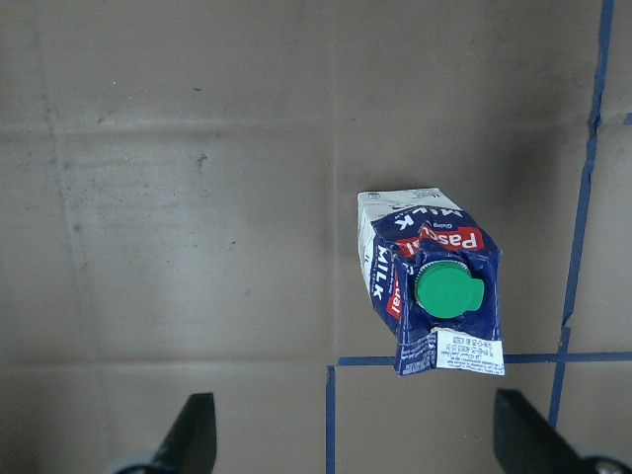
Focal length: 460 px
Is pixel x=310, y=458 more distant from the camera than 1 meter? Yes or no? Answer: no
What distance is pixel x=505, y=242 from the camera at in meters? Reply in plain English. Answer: The camera sees pixel x=505, y=242 at a depth of 0.427 meters.
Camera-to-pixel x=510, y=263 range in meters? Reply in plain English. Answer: The camera sees pixel x=510, y=263 at a depth of 0.432 meters.
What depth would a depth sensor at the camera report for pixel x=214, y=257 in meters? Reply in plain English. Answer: The distance between the lens and pixel x=214, y=257 is 0.432 meters.
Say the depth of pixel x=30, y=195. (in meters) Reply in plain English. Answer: Measured from the camera, pixel x=30, y=195 is 0.416 meters away.
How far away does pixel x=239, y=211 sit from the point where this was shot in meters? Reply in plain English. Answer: In this image, the depth of pixel x=239, y=211 is roughly 0.420 meters.
